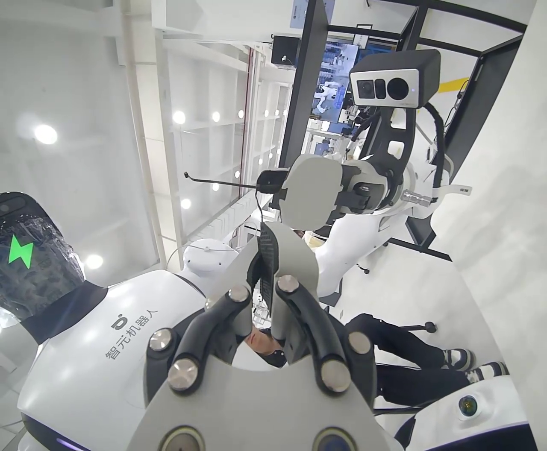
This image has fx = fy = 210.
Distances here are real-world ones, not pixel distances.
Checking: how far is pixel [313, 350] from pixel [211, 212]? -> about 14.9ft
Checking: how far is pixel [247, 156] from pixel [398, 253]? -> about 12.2ft
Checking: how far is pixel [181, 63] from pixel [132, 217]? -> about 7.6ft
